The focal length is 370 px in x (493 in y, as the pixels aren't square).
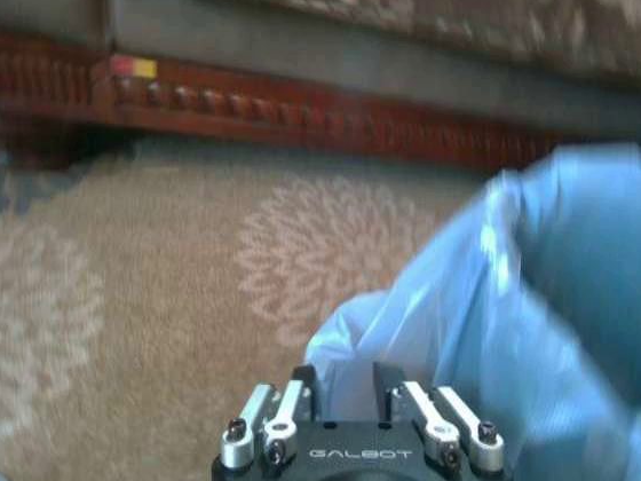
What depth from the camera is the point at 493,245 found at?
0.578ft

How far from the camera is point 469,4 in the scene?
54.9cm

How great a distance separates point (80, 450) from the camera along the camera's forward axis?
33.3 centimetres

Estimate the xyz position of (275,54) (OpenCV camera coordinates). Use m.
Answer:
(-0.071, -0.222, 0.600)

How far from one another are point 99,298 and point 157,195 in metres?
0.206

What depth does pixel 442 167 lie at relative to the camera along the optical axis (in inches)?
37.29

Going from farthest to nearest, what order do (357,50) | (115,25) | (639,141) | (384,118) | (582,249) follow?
(639,141), (384,118), (357,50), (115,25), (582,249)

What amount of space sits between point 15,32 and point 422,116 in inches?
24.70

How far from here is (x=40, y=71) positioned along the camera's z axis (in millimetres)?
523

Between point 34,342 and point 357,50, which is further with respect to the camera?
point 357,50

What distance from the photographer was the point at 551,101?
0.760 meters

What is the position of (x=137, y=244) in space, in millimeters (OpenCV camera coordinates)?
(-260, 5, 537)

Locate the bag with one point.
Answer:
(554, 321)

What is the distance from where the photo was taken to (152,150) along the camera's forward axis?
719 millimetres

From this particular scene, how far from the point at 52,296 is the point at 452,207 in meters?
0.721

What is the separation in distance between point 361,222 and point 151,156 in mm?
403

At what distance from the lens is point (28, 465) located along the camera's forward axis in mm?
316

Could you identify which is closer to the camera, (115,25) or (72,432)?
(72,432)
